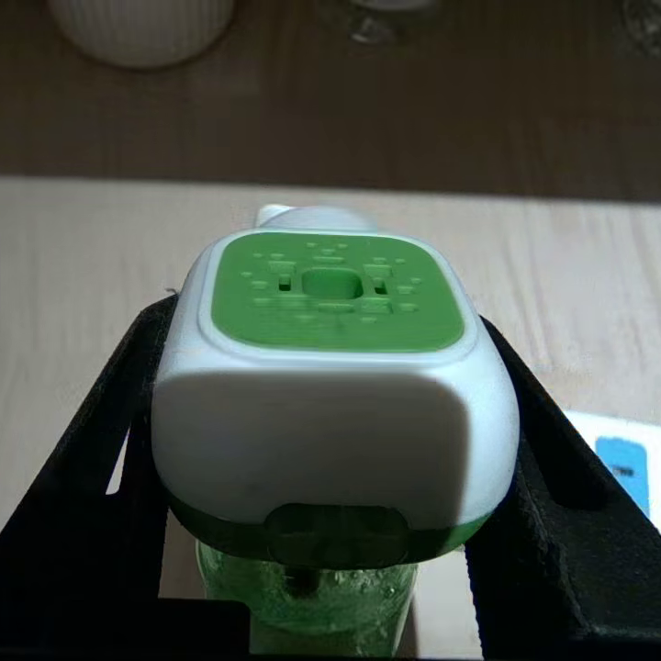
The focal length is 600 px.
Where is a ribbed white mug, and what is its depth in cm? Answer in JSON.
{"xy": [135, 33], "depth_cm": 25.8}
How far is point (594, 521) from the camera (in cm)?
7.2
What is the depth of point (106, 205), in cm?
25.5
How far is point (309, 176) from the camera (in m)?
0.265
